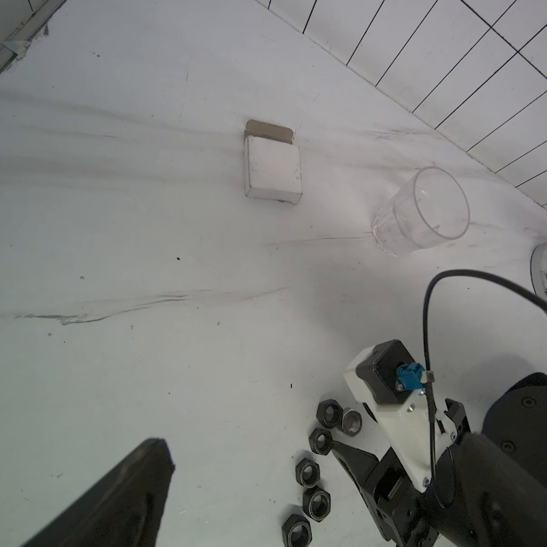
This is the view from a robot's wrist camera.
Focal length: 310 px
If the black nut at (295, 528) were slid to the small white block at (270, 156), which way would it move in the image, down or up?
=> up
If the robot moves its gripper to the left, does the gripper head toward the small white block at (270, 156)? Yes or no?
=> Yes
